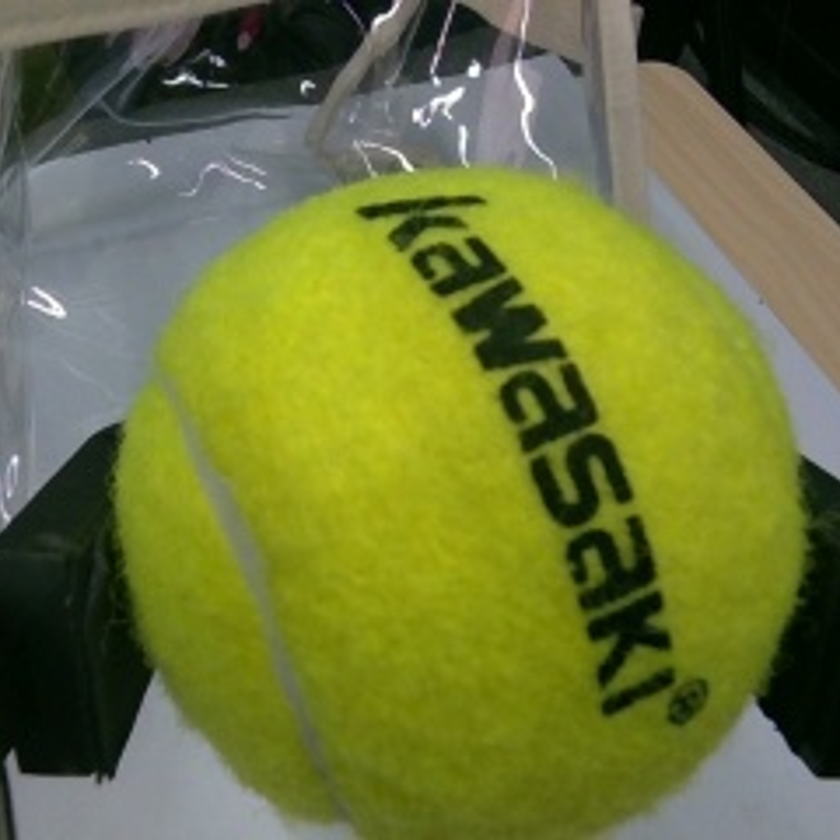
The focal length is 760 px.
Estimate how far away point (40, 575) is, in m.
0.068
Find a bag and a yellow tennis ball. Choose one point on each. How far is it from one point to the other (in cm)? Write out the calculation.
Bag: at (57, 225), depth ≈ 36.1 cm
Yellow tennis ball: at (463, 502), depth ≈ 5.3 cm
Offset in the image plane ≈ 18.1 cm
Depth offset = 36.1 − 5.3 = 30.8 cm
Total distance = √(offset in the image plane² + depth offset²) = √(18.1² + 30.8²) = 35.7 cm
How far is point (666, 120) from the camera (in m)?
0.456
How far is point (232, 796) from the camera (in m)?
0.241
